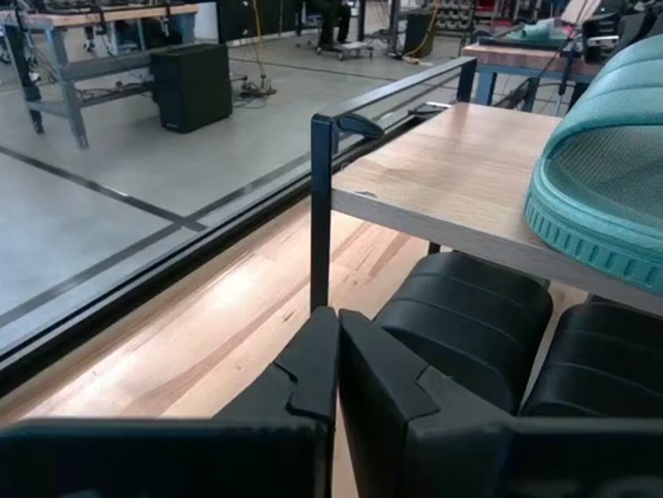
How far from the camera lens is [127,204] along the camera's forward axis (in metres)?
2.50

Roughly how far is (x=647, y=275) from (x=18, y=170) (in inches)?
137.77

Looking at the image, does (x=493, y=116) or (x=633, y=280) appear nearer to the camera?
(x=633, y=280)

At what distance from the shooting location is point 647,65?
7.24 inches

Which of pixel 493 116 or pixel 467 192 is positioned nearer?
pixel 467 192

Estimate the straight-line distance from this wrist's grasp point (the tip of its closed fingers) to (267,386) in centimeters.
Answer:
4.6

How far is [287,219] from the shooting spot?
0.51m

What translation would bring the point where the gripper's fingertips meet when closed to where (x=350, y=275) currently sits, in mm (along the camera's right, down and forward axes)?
(14, 5, 314)

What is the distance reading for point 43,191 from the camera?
258.8 cm

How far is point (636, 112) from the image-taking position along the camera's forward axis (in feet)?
0.54

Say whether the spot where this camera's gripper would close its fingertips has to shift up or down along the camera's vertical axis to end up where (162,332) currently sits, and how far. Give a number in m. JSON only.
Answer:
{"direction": "down", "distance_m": 0.047}

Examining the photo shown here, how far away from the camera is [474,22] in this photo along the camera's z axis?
5587mm

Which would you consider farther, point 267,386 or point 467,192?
point 467,192

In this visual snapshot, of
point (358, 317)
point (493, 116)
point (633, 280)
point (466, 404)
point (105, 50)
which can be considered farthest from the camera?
point (105, 50)

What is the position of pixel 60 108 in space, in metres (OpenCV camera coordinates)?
(-2.059, -1.063, 3.249)

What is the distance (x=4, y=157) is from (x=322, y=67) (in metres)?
3.54

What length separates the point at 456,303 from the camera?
0.35m

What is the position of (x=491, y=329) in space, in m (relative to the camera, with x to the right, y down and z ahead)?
(0.112, 0.057, 0.323)

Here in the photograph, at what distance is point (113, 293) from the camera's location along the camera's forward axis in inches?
13.94

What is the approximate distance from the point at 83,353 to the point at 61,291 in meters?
1.75

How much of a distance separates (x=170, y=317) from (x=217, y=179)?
2.60 meters

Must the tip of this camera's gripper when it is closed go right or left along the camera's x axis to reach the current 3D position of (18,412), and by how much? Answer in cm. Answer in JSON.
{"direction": "left", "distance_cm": 20.8}

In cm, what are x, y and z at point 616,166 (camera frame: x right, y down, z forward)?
(10.8, -3.1, 17.6)

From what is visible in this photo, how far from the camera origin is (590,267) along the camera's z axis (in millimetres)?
167

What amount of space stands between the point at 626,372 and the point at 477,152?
16.4cm

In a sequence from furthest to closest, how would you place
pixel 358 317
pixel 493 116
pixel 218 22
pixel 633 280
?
pixel 218 22 > pixel 493 116 > pixel 633 280 > pixel 358 317

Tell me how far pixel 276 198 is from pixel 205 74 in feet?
11.48
